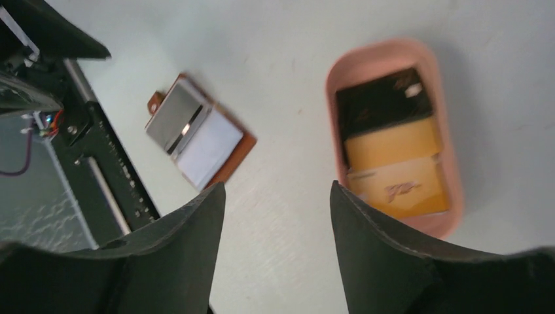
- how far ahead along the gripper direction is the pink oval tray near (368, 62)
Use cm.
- About 17.7 cm
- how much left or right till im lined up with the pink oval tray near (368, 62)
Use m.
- Right 0.093 m
